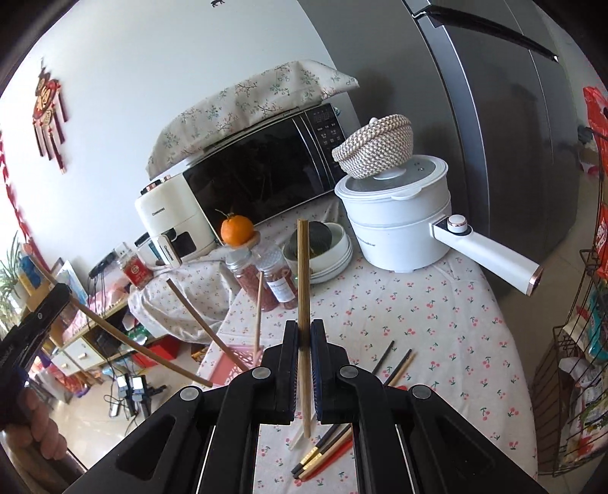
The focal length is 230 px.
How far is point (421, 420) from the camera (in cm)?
5.4
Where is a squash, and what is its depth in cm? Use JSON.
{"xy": [237, 228], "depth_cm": 53.3}
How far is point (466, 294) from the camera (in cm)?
33.3
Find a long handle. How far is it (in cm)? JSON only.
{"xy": [186, 304], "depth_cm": 29.7}
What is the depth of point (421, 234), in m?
0.370
